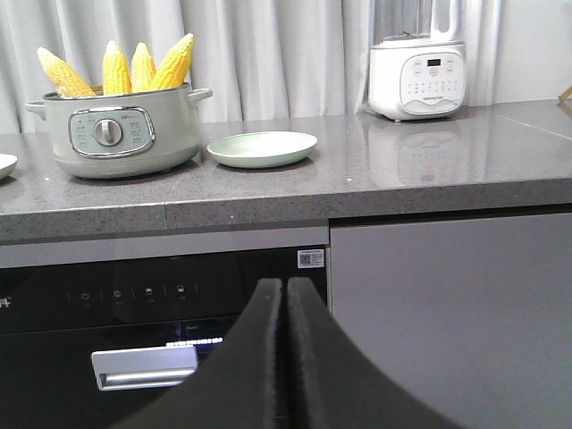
> Check whether the distance from the camera to the corn at (115,69) is below 10 inches.
A: No B: Yes
A
> Check whether the distance from the camera to the spot at pixel (35,66) is below 110 inches.
A: Yes B: No
A
> Check whether the distance from the camera to the spot at pixel (388,36) is below 29 inches.
A: No B: Yes
A
